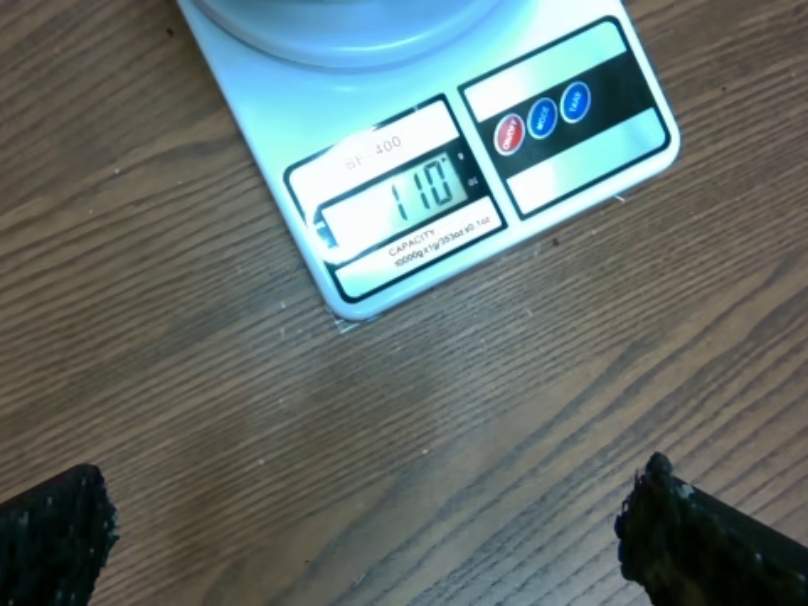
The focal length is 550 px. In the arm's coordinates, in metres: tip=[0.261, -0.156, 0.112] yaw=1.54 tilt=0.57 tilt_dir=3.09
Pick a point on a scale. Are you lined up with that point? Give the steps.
Scale: at (411, 186)
Where the gripper would land: (372, 425)
Error right in the picture ~ 0.013 m
Error up in the picture ~ 0.089 m
Picture right, in the arm's axes = (cos(yaw), sin(yaw)) = (cos(1.54), sin(1.54)) = (0.031, 1.000)
Picture up, in the arm's axes = (-sin(yaw), cos(yaw)) = (-1.000, 0.031)
Move = error right * picture right + error up * picture up = 0.013 * (0.031, 1.000) + 0.089 * (-1.000, 0.031) = (-0.089, 0.016) m
Target = tip + move = (0.261, -0.156) + (-0.089, 0.016) = (0.172, -0.140) m
Length of the move = sqrt((-0.089)**2 + 0.016**2) = 0.090 m
Lined up (within 0.02 m)? 0.090 >= 0.02, so no
